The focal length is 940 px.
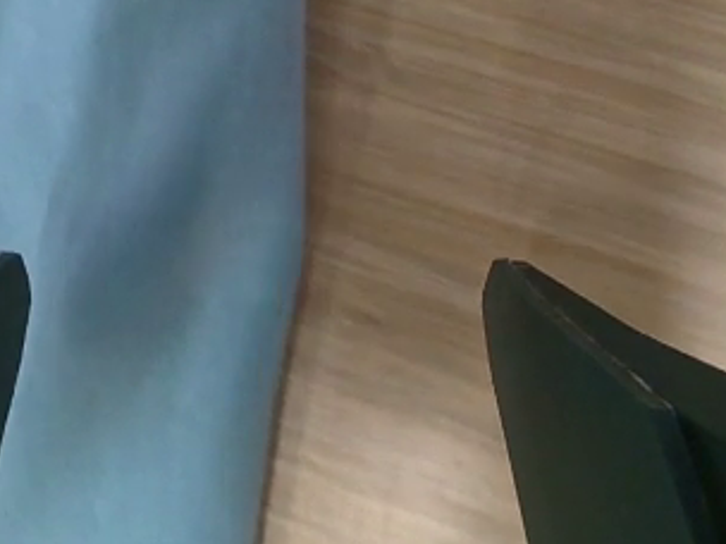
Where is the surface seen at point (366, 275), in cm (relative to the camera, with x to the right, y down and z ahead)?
(0.0, 0.0, 16.4)

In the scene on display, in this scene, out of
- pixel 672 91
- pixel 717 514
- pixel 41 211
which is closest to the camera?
pixel 717 514

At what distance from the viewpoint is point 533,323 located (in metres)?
0.125

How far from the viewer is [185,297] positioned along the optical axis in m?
0.169

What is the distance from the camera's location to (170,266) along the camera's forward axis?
6.61 inches

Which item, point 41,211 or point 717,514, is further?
point 41,211

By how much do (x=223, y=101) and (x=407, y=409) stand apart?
2.46 inches

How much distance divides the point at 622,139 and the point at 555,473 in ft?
0.189

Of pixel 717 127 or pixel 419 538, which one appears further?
pixel 419 538

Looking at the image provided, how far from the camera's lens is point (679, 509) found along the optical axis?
84 mm

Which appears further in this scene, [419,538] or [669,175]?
[419,538]

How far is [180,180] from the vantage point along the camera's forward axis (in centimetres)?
16.4

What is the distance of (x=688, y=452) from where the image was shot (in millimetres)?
83

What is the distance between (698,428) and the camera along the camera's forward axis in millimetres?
83

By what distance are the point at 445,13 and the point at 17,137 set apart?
83mm

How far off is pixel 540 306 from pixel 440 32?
5.3 cm

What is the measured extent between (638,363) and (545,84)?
6.2 cm

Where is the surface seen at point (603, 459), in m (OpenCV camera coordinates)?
(0.024, 0.019, 0.101)

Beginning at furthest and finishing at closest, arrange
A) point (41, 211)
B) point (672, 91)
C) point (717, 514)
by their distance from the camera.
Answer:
point (41, 211) → point (672, 91) → point (717, 514)

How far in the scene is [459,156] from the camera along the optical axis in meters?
0.155

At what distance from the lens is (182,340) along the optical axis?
0.172 metres

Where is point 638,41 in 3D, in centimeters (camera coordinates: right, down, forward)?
(4.2, -3.6, 14.5)

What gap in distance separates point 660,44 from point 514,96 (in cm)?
2.3
